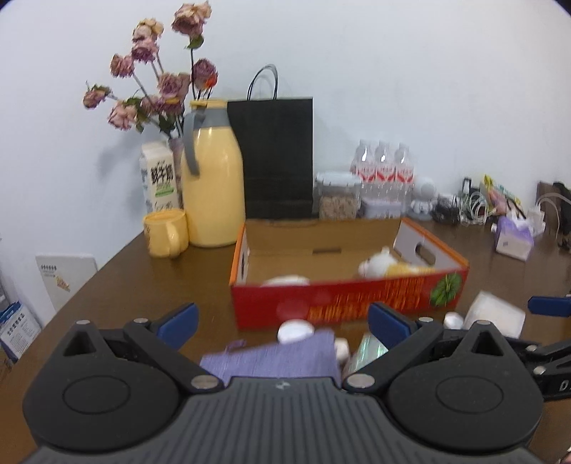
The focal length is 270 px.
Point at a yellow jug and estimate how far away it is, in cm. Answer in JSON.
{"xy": [212, 189], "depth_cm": 52.0}
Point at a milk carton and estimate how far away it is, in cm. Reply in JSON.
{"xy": [158, 178], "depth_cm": 58.2}
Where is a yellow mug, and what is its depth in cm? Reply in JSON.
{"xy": [166, 234], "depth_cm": 48.8}
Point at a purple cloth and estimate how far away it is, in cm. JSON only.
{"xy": [274, 357], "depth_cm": 23.9}
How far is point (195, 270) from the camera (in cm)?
46.4
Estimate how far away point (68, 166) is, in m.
0.716
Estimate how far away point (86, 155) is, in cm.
70.8
